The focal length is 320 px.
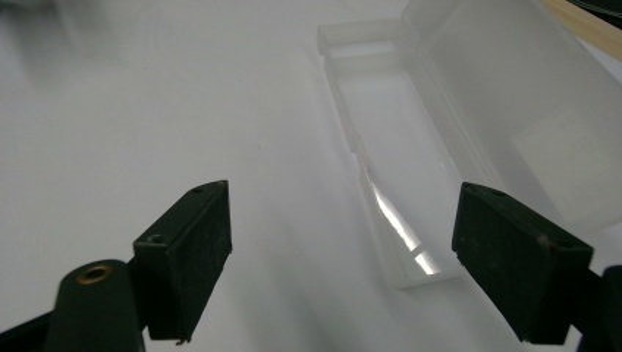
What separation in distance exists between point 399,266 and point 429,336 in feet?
0.12

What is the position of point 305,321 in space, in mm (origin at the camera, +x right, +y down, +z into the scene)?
(-2, 76, 166)

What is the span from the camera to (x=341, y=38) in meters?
0.28

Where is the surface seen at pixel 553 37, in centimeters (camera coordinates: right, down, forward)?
(13.1, -7.4, 17.0)

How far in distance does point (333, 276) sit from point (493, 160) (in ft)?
0.42

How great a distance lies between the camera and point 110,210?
0.646 feet

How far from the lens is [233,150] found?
0.22m

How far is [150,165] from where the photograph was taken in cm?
21.5

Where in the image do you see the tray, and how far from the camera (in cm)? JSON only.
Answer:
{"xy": [396, 169], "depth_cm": 21.6}

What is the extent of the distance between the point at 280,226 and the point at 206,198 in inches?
4.42

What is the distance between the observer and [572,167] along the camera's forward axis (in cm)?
15.7

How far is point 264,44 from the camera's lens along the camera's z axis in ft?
0.93

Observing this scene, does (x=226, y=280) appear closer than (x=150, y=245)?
No

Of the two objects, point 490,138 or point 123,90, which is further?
point 123,90

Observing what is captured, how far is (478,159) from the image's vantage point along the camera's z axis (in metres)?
0.22

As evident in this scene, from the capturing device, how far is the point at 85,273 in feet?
0.21

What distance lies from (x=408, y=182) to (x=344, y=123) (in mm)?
62

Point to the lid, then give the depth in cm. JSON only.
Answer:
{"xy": [514, 94], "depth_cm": 19.1}
